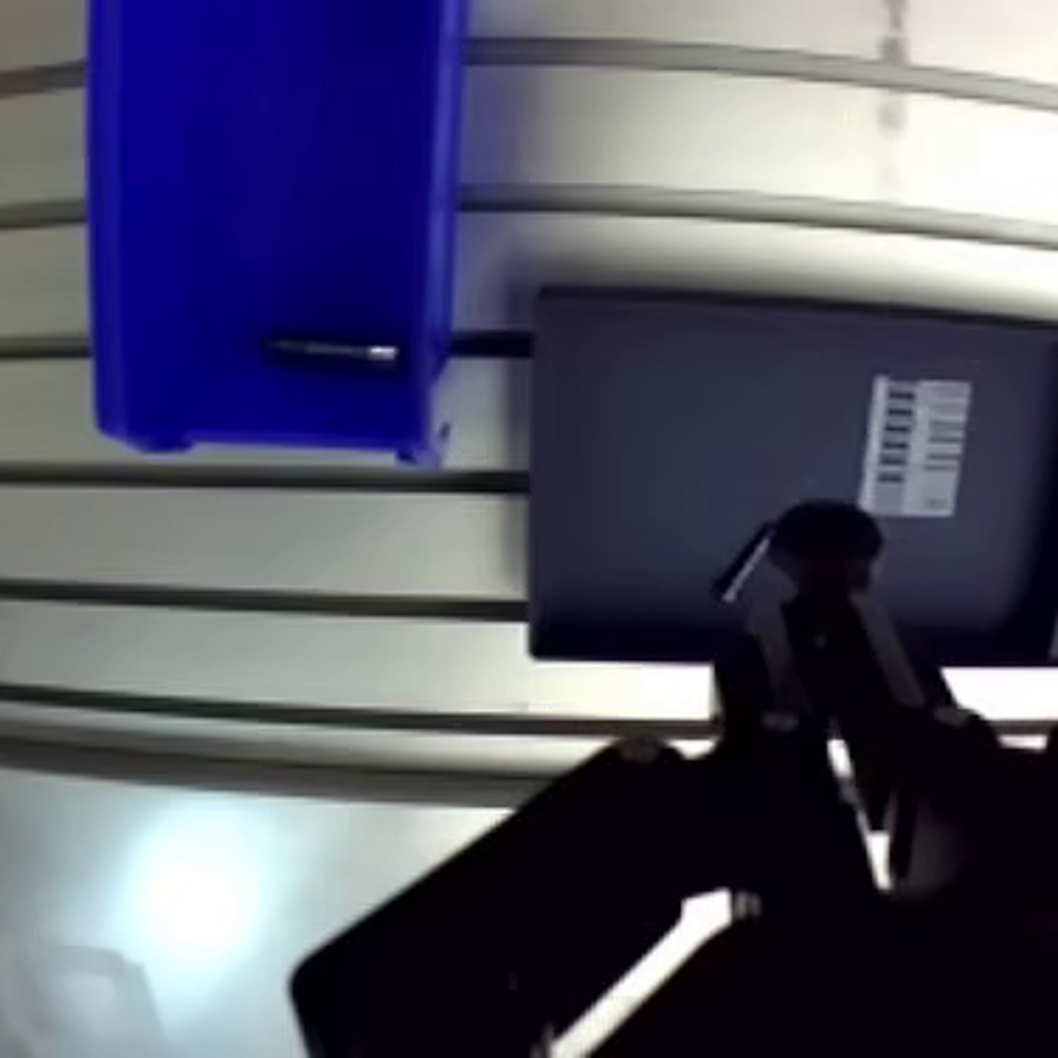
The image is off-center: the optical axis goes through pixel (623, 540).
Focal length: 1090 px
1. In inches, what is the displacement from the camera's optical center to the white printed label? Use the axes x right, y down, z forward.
4.1, -1.8, 14.6
